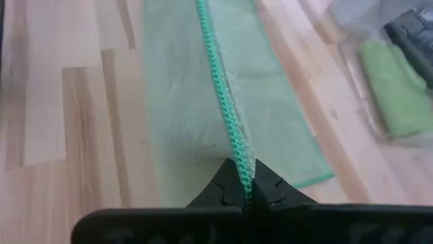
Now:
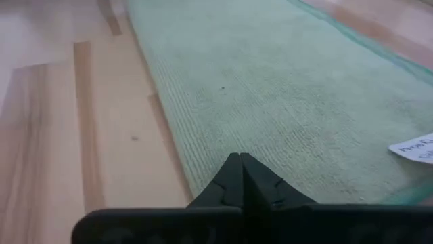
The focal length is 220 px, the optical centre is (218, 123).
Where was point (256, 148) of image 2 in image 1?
[200, 159]
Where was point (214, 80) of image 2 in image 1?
[190, 109]
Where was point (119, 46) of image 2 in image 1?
[133, 61]
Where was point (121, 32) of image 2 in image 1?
[134, 46]
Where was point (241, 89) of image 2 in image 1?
[204, 120]
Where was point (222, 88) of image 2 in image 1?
[194, 116]
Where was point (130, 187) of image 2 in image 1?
[137, 167]
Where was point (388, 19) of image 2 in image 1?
[318, 78]
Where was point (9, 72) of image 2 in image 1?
[60, 69]
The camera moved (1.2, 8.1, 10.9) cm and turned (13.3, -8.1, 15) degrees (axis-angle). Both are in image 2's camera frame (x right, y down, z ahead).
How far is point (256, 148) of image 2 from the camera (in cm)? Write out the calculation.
In image 1: (200, 159)
Lens distortion: small
Corrected for the turn = (200, 159) rotated by (-13.3, 8.1, -15) degrees = (248, 214)
Parallax in y = 214 - 148 = 66 px
Pixels from centre = 214 - 123 = 91 px
Depth = (focal length * move down - pixels from centre * move ahead) / parallax = (220 * 8.1 - 91 * 10.9) / 66 = (1782 - 991.9) / 66 = 790.1 / 66 = 12.0 cm
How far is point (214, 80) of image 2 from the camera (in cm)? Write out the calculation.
In image 1: (190, 109)
Lens distortion: small
Corrected for the turn = (190, 109) rotated by (-13.3, 8.1, -15) degrees = (225, 164)
Parallax in y = 164 - 80 = 84 px
Pixels from centre = 164 - 123 = 41 px
Depth = (focal length * move down - pixels from centre * move ahead) / parallax = (220 * 8.1 - 41 * 10.9) / 84 = (1782 - 446.9) / 84 = 1335.1 / 84 = 15.9 cm
